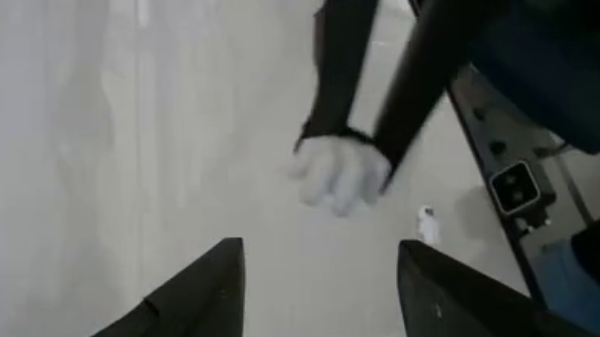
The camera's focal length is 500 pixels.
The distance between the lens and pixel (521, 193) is 49 centimeters.
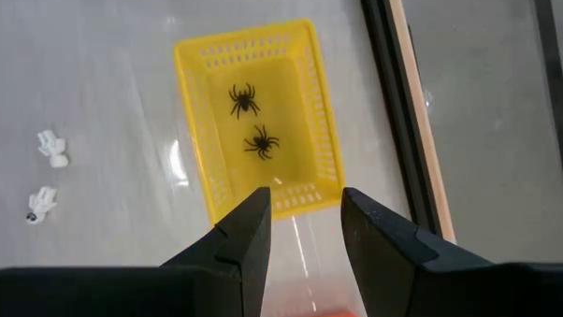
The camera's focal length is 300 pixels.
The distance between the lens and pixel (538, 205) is 126 centimeters.
